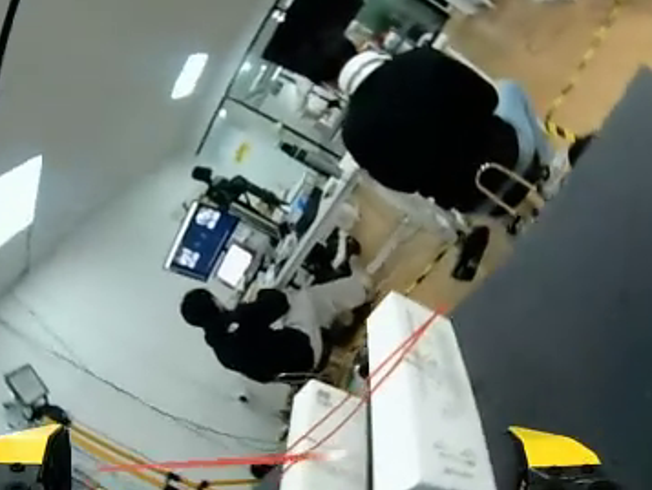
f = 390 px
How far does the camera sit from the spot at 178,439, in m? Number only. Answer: 2.34
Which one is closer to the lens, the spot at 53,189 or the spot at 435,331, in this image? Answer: spot at 435,331
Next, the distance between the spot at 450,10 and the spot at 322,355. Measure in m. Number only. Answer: 5.11
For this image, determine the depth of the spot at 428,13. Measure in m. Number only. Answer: 4.75
